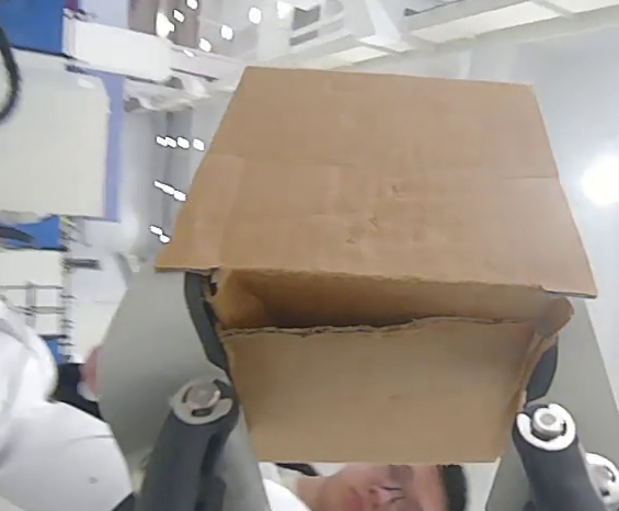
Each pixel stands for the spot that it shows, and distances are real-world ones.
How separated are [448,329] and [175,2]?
27.681 ft

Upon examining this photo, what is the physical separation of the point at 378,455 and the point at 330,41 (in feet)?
24.628

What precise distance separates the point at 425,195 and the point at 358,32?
24.042ft

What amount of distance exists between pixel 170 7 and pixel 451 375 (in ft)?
27.594

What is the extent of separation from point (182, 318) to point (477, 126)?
8.6 cm

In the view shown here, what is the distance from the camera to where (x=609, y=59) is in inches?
205.31

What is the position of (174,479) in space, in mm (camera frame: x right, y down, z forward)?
(-19, 32, 76)

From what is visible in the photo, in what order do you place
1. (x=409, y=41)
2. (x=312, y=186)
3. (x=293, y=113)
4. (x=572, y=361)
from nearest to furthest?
(x=572, y=361) < (x=312, y=186) < (x=293, y=113) < (x=409, y=41)

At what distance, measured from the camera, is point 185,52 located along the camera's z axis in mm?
7554

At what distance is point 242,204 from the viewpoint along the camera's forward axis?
115 millimetres

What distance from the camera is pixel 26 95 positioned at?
1047 millimetres

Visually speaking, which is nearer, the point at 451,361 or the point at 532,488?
the point at 532,488

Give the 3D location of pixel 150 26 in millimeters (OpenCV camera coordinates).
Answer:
(-2108, -3044, 7457)

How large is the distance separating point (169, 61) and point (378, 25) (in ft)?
9.423

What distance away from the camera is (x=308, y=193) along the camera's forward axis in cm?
11.6

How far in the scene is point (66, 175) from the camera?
43.56 inches

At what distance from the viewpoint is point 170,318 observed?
97 millimetres

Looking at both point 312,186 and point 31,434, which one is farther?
point 31,434

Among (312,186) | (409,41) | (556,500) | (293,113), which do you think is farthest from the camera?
(409,41)

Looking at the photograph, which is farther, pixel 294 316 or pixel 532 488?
pixel 294 316

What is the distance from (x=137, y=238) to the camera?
8.190 metres

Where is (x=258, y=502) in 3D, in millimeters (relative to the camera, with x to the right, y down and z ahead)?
(-10, 46, 95)

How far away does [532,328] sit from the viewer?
4.15 inches
